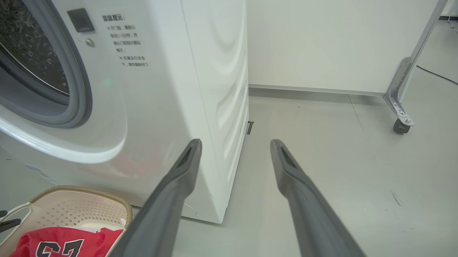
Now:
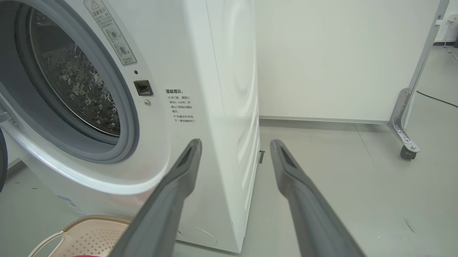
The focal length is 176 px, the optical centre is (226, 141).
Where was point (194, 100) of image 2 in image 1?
[141, 31]
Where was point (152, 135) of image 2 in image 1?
[106, 89]
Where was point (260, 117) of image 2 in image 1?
[250, 85]
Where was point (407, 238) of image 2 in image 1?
[391, 211]
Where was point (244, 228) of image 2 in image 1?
[226, 200]
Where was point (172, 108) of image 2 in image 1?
[116, 46]
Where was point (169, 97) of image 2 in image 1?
[109, 29]
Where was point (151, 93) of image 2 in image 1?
[91, 28]
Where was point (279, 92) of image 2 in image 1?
[272, 57]
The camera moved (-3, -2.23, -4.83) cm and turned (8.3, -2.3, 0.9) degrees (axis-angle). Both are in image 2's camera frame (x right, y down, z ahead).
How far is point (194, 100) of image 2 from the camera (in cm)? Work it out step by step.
In image 1: (141, 31)
Lens distortion: small
Without the rotation = (141, 31) rotated by (-8.3, 2.3, -0.9) degrees = (154, 66)
Parallax in x = 154 - 194 = -40 px
Pixels from centre = 154 - 226 = -72 px
Depth = (focal length · move right - pixels from centre · move ahead) / parallax = (176 · (-3) - (-72) · (-4.83)) / (-40) = (-528 - 347.76) / (-40) = -875.76 / (-40) = 21.9 cm
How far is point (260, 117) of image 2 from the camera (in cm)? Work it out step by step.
In image 1: (250, 85)
Lens distortion: small
Without the rotation = (250, 85) rotated by (-8.3, 2.3, -0.9) degrees = (256, 111)
Parallax in y = 111 - 117 = -6 px, too small to triangulate
Depth ≈ 96.3 cm
